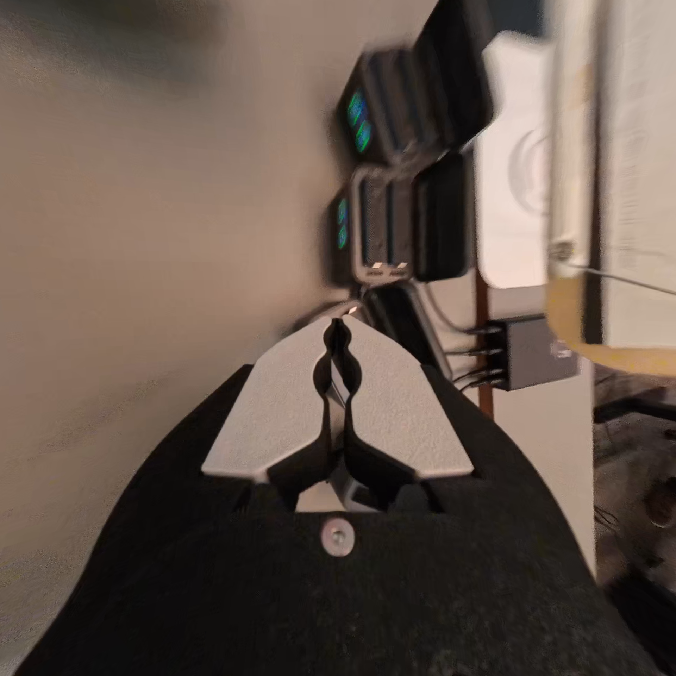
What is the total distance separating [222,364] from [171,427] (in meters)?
0.057

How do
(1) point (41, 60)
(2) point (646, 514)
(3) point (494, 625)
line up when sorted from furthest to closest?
(2) point (646, 514), (1) point (41, 60), (3) point (494, 625)

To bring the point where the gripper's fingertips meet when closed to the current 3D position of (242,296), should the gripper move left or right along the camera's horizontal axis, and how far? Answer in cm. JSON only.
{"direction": "left", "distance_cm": 7.3}

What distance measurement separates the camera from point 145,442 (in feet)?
0.663

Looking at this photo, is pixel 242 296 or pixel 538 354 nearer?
pixel 242 296

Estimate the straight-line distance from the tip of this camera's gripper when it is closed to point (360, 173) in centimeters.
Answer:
10.9

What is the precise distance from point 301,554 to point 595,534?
7.174 feet

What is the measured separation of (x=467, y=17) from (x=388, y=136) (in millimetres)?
66

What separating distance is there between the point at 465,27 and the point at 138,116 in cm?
20.7

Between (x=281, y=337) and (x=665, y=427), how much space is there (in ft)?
7.926

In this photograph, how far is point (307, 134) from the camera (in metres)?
0.221

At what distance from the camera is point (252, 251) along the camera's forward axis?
0.216 meters

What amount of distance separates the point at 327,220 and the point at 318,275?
0.046 m

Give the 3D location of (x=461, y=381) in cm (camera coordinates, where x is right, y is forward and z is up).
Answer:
(12.4, 28.5, -4.4)

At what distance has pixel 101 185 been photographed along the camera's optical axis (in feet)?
0.602

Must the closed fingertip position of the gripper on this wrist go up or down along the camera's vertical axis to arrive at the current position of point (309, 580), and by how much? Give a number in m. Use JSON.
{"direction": "down", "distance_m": 0.046}

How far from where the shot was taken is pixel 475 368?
294 mm

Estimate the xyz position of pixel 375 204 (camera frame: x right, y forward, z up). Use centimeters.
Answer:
(2.5, 18.5, 8.7)

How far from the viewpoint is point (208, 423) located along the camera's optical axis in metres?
0.075

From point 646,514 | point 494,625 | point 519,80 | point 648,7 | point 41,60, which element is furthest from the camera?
point 646,514

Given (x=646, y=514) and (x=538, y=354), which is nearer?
(x=538, y=354)

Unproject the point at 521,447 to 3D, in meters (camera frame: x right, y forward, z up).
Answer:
(0.208, 0.322, -0.124)

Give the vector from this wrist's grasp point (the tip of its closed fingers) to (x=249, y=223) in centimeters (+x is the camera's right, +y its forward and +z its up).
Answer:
(-6.7, 7.0, 7.8)

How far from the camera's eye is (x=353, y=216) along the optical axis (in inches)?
7.42

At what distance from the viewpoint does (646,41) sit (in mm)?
145

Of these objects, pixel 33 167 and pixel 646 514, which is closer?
pixel 33 167

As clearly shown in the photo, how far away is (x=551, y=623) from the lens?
0.040 metres
